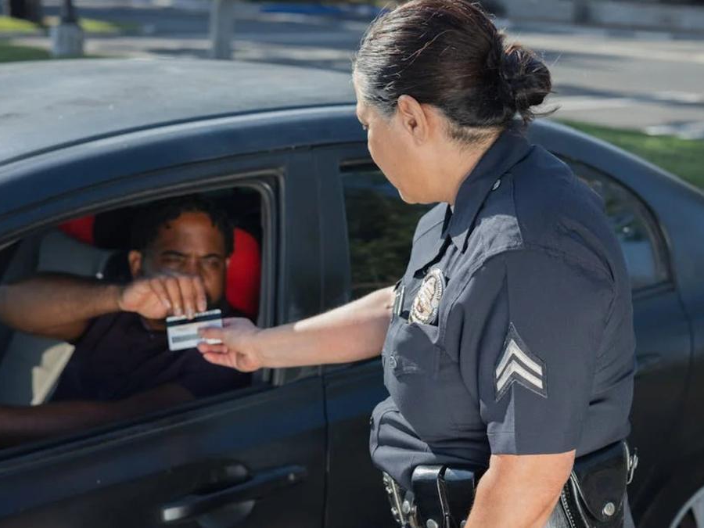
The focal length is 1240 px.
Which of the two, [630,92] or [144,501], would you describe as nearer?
[144,501]

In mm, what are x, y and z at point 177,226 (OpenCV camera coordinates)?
(-406, -88, 2885)

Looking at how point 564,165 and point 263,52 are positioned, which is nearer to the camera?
point 564,165

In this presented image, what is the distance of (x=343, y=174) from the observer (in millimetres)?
2682

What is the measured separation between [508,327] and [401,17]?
0.51 m

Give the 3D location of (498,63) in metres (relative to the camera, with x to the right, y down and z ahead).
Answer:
(0.23, -0.31, 1.89)

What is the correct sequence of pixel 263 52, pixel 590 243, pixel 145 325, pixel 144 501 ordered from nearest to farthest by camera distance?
pixel 590 243 < pixel 144 501 < pixel 145 325 < pixel 263 52

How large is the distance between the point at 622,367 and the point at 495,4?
91.9 ft

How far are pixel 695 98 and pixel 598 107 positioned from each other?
1949 mm

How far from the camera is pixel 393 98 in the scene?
1.89 meters

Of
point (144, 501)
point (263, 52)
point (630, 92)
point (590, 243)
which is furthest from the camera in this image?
point (263, 52)

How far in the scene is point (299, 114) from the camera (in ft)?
8.77

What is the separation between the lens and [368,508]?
2.56m

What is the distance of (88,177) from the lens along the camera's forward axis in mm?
2280

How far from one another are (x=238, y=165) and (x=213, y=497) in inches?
26.0

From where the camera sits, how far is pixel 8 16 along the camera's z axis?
2303 centimetres

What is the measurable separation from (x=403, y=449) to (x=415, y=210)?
1.00 meters

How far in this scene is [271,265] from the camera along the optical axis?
8.47 feet

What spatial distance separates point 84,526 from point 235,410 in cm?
39

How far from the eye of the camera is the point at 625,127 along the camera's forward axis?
13.0 m

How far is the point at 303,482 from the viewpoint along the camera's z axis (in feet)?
8.05

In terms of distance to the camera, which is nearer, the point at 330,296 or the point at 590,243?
the point at 590,243

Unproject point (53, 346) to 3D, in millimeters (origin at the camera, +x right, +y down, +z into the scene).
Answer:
(-748, 208, 3105)
